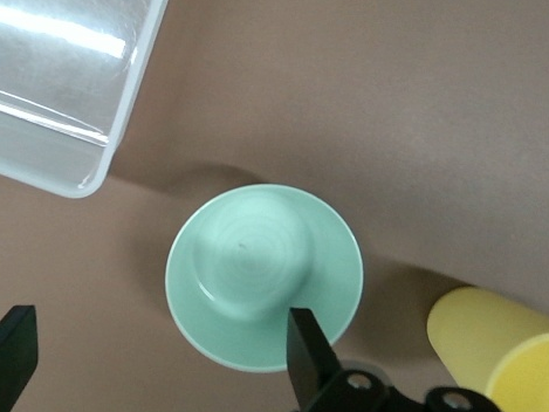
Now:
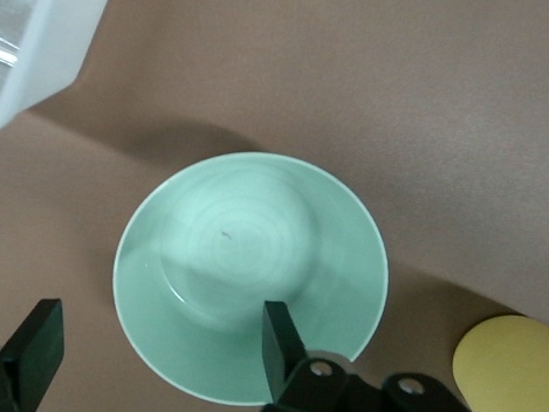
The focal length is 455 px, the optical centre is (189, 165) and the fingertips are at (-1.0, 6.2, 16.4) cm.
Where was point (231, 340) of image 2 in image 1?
[249, 324]
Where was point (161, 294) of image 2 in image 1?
[197, 295]
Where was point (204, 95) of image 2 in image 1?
[216, 143]
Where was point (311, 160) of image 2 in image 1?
[302, 186]
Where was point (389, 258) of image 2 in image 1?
[364, 256]
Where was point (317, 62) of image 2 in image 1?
[297, 112]
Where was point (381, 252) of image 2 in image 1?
[357, 255]
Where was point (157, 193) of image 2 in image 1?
[191, 220]
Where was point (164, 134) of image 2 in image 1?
[189, 175]
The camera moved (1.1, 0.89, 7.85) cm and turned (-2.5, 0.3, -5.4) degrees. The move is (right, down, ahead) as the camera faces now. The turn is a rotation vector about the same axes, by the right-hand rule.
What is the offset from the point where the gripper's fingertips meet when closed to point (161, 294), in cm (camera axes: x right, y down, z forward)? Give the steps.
Same point in image 1: (197, 295)
Lens distortion: small
With the camera's turn undone = (197, 295) rotated by (2.5, -0.3, 5.4) degrees = (183, 274)
Shift in x = 183 - 161 = 22 px
Pixels from centre = 183 - 189 = -6 px
Depth = (focal length · move right - pixels from centre · move ahead) / shift = (455 · 1.1 - (-6) · 7.85) / 22 = (500.5 - (-47.1)) / 22 = 547.6 / 22 = 24.9 cm
Right of the camera = (x - centre x) · depth / focal length = (161 - 189) · 24.9 / 455 = -1.5 cm
Down from the camera = (y - centre y) · depth / focal length = (294 - 165) · 24.9 / 455 = 7.1 cm
From the fingertips = (right, down, depth) - fingertips = (-1.5, 7.1, 24.9) - (-1.0, 6.2, 16.4) = (-0.5, 0.9, 8.5) cm
Between the fingers? no
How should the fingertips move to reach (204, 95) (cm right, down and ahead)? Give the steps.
Same point in image 1: (216, 143)
Lens distortion: small
With the camera's turn undone = (216, 143) rotated by (2.5, -0.3, 5.4) degrees = (217, 126)
Shift in y = 126 - 95 = 31 px
Pixels from centre = 126 - 165 = -39 px
Depth = (focal length · move down - pixels from centre · move ahead) / shift = (455 · 0.89 - (-39) · 7.85) / 31 = (404.95 - (-306.15)) / 31 = 711.1 / 31 = 22.9 cm
Right of the camera = (x - centre x) · depth / focal length = (204 - 189) · 22.9 / 455 = 0.8 cm
Down from the camera = (y - centre y) · depth / focal length = (95 - 165) · 22.9 / 455 = -3.5 cm
From the fingertips = (right, down, depth) - fingertips = (0.8, -3.5, 22.9) - (-1.0, 6.2, 16.4) = (1.8, -9.7, 6.5) cm
Between the fingers? no
